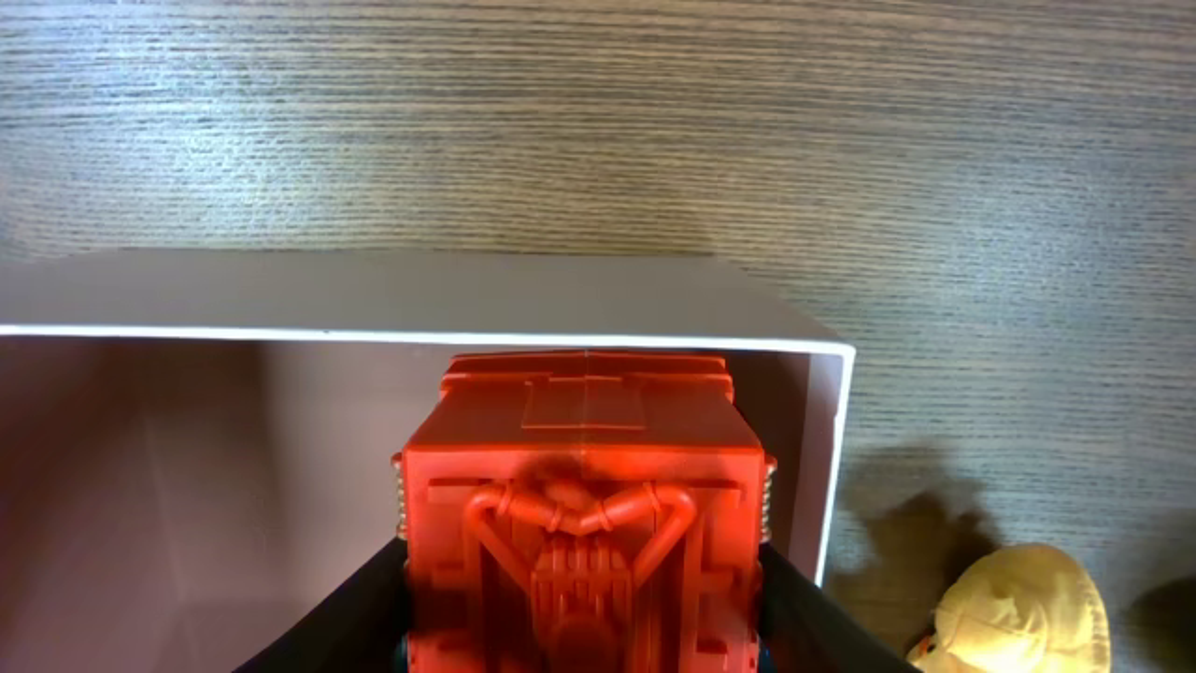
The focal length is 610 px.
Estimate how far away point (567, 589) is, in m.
0.070
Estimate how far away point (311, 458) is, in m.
0.203
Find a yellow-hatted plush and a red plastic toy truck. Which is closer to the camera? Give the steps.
Yellow-hatted plush: pixel (1019, 615), depth ≈ 17.6 cm
Red plastic toy truck: pixel (583, 466), depth ≈ 7.2 cm
Compare the depths: 7.2 < 17.6
Closer to the camera: red plastic toy truck
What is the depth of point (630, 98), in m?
0.175
